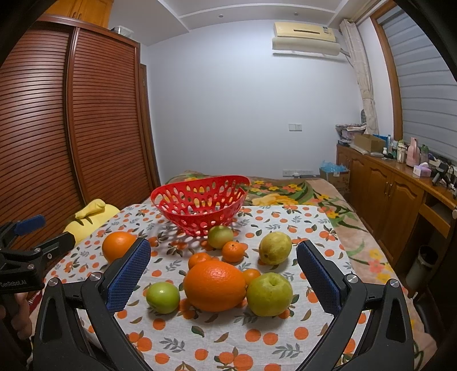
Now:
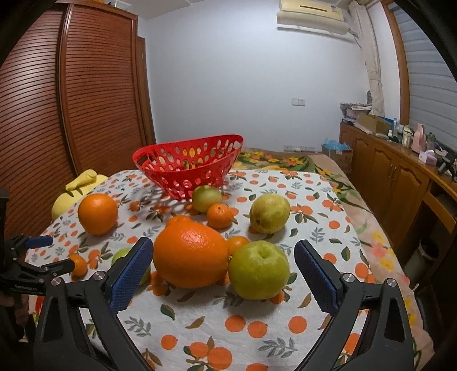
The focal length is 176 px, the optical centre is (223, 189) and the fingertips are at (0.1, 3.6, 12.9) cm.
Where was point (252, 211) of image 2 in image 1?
[260, 248]
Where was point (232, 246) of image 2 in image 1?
[247, 277]
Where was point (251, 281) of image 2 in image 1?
[264, 302]
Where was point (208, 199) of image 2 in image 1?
[223, 238]
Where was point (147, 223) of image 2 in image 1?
[168, 258]
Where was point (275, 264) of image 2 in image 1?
[281, 289]
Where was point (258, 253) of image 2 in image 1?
[269, 282]
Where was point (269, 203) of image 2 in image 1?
[274, 240]
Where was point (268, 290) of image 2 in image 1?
[277, 308]
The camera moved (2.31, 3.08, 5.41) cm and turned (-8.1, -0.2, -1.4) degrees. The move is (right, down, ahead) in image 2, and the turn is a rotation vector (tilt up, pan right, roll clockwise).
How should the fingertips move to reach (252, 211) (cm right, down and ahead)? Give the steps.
Same point in image 1: (260, 248)
Lens distortion: too large to triangulate
Depth ≈ 25.1 cm
Right of the camera ≈ 4.1 cm
Down from the camera ≈ 3.3 cm
From the fingertips = (right, down, depth) − fingertips = (4.1, 3.3, 25.1) − (0.1, 3.6, 12.9) = (4.0, -0.3, 12.2) cm
Is that point where the fingertips would close? no
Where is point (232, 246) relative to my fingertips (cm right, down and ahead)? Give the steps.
Same point in image 1: (247, 277)
Lens distortion: too large to triangulate
Depth ≈ 20.6 cm
Right of the camera ≈ 1.1 cm
Down from the camera ≈ 6.9 cm
From the fingertips = (right, down, depth) − fingertips = (1.1, 6.9, 20.6) − (0.1, 3.6, 12.9) = (1.0, 3.3, 7.7) cm
Is that point where the fingertips would close? no
